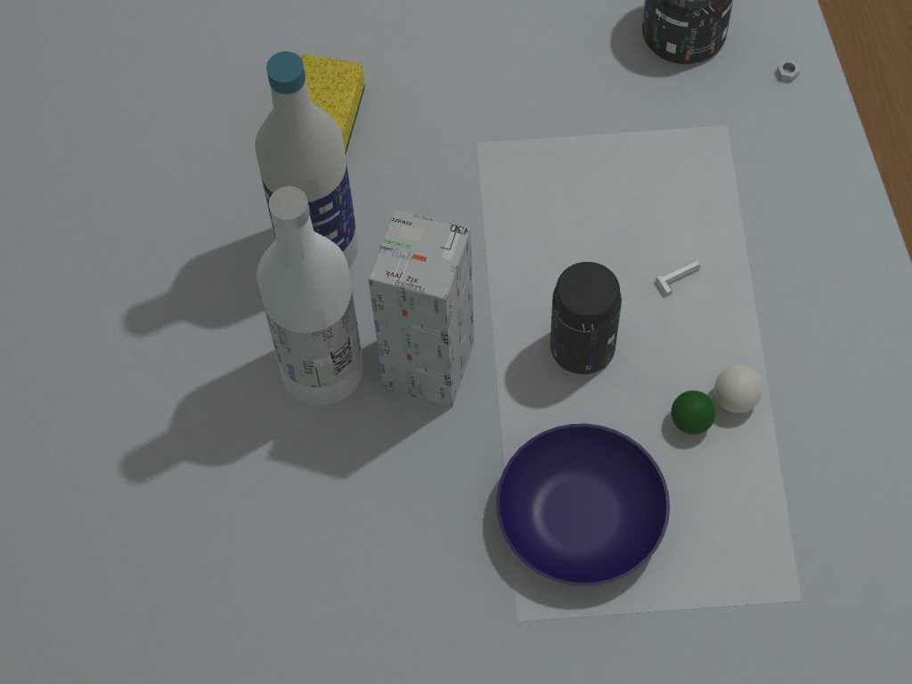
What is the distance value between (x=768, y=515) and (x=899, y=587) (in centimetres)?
12.7

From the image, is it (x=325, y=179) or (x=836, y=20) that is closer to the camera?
(x=325, y=179)

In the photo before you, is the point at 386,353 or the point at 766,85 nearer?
the point at 386,353

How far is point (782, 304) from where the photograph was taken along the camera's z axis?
1.71m

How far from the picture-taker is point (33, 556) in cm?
162.1

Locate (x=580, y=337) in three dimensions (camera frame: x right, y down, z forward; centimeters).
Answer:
(10.9, -0.4, 161.2)

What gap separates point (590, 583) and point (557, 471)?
0.12 meters

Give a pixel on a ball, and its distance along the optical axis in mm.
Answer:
(737, 388), 1631 mm

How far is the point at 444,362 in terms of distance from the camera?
1592 mm

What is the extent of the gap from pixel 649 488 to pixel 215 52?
633 millimetres

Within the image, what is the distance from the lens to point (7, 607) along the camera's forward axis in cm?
160.1

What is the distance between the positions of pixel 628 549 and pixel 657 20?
0.53m

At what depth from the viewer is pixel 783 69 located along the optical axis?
5.988 feet

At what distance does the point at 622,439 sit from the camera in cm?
162.7

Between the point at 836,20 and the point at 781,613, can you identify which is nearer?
the point at 781,613

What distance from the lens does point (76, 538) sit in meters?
1.63

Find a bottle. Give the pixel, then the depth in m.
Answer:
(306, 154), 1.550 m

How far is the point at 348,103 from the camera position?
177.3cm

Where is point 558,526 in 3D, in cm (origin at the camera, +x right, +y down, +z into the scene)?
(9.0, 16.2, 161.7)
